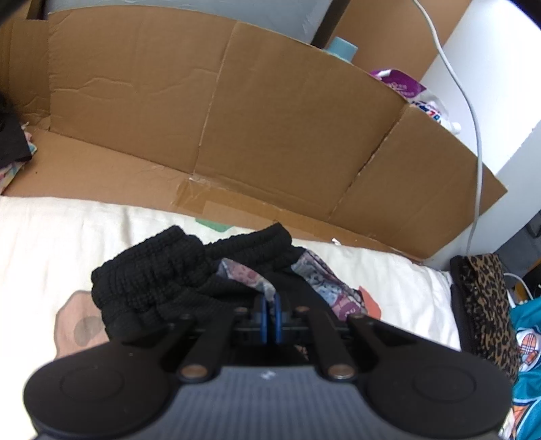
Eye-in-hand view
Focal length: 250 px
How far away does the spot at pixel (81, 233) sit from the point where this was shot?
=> Approx. 20.2 cm
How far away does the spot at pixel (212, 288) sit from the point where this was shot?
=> Approx. 16.8 cm
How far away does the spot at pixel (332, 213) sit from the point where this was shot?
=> Approx. 35.8 cm
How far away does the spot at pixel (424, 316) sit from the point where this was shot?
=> Approx. 29.7 cm
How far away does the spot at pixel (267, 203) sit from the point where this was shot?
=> Approx. 35.3 cm
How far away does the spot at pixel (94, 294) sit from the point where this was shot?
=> Approx. 13.5 cm
